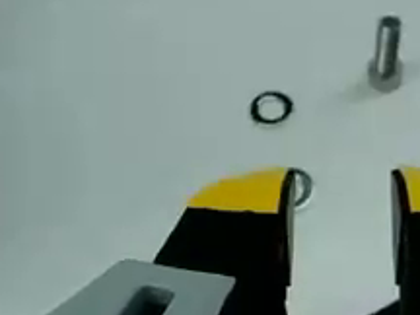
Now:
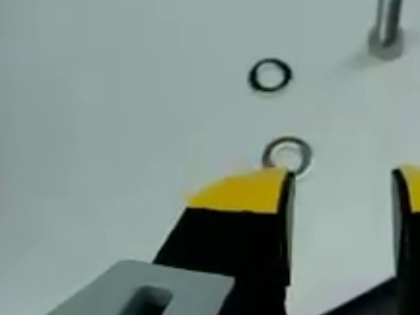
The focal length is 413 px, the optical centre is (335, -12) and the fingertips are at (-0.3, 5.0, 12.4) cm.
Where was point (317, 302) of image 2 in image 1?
out of view
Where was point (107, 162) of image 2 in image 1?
[111, 188]
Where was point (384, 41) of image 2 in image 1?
[382, 73]
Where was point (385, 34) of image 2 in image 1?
[384, 66]
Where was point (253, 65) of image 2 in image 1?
[255, 97]
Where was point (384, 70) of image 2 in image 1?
[383, 102]
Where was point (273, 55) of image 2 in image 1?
[274, 88]
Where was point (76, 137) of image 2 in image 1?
[80, 162]
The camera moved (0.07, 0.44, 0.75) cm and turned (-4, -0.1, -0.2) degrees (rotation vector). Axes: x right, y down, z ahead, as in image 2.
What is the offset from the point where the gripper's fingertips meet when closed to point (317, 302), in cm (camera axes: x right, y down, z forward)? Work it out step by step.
In image 1: out of view, so can't triangulate
Estimated depth ≈ 19.8 cm
Right of the camera ≈ -1.1 cm
Down from the camera ≈ 19.2 cm
Offset = (right, down, depth) - fingertips = (-1.1, 19.2, 19.8) - (-0.3, 5.0, 12.4) = (-0.8, 14.2, 7.4) cm
If I closed now, would that point be between the fingertips? no
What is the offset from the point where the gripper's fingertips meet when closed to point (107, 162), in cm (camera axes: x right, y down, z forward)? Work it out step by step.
In image 1: (111, 188)
Lens distortion: too large to triangulate
Estimated depth ≈ 26.1 cm
Right of the camera ≈ -17.5 cm
Down from the camera ≈ 13.4 cm
Offset = (right, down, depth) - fingertips = (-17.5, 13.4, 26.1) - (-0.3, 5.0, 12.4) = (-17.2, 8.4, 13.7) cm
If I closed now, would that point be between the fingertips? no
